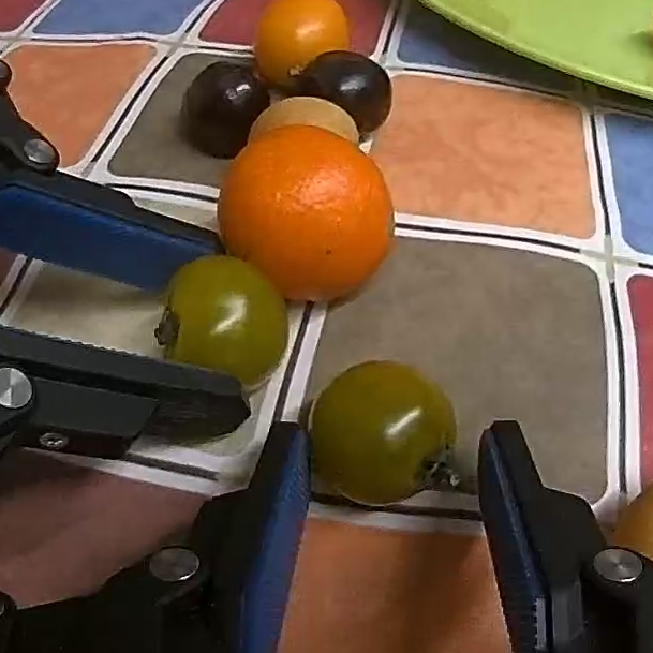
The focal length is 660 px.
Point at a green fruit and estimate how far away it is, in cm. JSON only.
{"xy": [381, 425], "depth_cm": 11.1}
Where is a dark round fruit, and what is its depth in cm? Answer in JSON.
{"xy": [344, 76], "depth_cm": 18.3}
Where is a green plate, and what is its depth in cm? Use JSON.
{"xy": [583, 14], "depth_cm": 26.6}
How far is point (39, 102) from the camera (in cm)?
19.9
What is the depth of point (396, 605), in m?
0.11
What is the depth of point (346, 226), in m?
0.13
